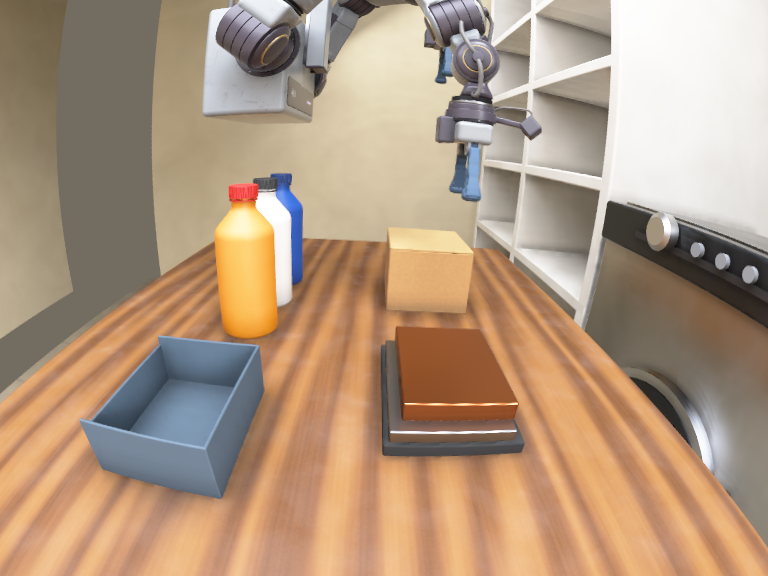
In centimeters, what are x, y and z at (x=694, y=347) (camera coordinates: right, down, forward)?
(53.0, 10.2, 49.2)

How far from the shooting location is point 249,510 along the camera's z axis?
240 millimetres

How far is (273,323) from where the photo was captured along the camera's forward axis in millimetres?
503

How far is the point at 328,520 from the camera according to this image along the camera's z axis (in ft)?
0.792

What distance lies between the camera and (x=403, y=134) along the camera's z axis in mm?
1950

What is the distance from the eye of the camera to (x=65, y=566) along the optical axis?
146mm

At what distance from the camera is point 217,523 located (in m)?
0.223

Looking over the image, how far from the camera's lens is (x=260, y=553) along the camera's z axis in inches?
8.11

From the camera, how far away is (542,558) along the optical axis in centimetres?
20.7

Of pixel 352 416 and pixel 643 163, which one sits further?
pixel 643 163

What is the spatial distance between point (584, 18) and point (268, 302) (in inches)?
57.34

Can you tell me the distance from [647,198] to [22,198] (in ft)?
11.311

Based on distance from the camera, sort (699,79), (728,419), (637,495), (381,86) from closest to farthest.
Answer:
1. (637,495)
2. (728,419)
3. (699,79)
4. (381,86)

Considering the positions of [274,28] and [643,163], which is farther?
[643,163]

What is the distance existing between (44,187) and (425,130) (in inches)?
111.30

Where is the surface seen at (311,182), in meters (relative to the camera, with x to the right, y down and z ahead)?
(-0.403, -0.587, 2.035)

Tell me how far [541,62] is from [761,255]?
3.810 feet

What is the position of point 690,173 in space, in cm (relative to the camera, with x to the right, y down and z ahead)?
(83.5, -31.2, 76.6)

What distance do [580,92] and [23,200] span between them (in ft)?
11.034

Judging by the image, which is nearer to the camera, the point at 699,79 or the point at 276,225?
the point at 276,225

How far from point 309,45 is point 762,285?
872 millimetres

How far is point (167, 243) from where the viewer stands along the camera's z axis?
213.3cm

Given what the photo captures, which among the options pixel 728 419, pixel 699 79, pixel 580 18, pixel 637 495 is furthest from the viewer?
pixel 580 18
